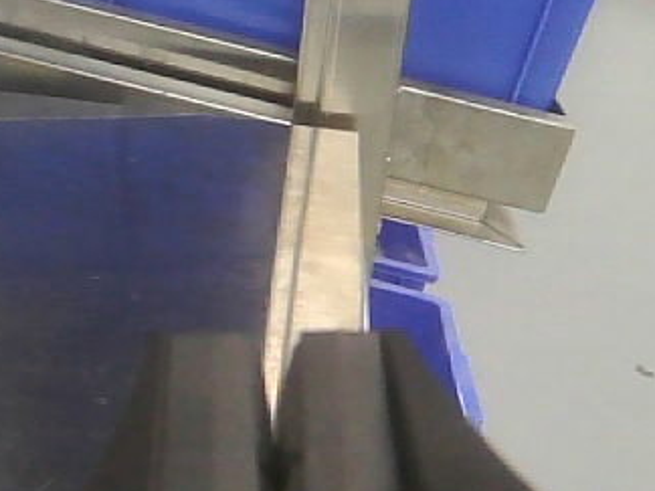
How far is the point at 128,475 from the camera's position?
0.090 meters

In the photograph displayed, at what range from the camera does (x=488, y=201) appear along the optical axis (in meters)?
0.680

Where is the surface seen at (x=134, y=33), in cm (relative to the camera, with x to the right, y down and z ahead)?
(-12.5, -13.7, 62.7)

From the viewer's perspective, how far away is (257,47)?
24.95 inches

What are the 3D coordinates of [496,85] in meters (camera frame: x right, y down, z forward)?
(0.113, -0.107, 0.667)

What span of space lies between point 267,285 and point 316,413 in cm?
33.0

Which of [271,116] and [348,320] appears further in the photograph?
[271,116]

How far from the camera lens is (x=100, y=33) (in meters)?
0.628

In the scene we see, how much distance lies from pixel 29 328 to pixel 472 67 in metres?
0.384

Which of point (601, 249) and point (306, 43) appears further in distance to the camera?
point (601, 249)

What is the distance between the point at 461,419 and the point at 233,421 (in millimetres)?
23

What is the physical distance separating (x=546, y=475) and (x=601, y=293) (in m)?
0.533

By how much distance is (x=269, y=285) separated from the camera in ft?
1.413

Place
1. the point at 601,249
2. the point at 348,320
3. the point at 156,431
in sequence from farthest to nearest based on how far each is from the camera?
1. the point at 601,249
2. the point at 348,320
3. the point at 156,431

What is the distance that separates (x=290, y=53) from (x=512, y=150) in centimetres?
16.0

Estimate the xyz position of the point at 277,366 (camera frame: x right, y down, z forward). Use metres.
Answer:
(-0.020, 0.047, 0.397)

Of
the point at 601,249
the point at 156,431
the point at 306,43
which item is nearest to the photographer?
the point at 156,431

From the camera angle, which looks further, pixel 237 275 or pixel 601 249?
pixel 601 249

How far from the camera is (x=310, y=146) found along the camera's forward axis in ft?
1.859

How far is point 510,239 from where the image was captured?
0.708 meters

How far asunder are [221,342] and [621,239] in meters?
2.077

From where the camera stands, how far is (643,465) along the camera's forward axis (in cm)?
149.2

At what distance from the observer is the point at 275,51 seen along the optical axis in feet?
2.081
